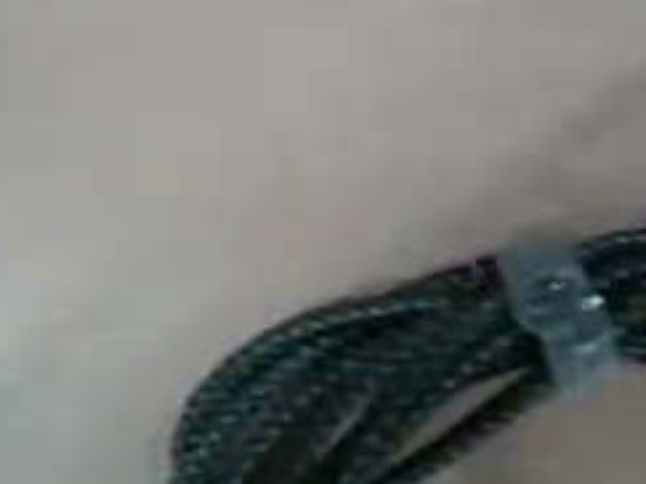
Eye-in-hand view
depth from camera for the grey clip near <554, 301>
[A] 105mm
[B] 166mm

B

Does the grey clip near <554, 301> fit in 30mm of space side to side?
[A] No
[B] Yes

B

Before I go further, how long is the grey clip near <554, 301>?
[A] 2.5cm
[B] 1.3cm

A

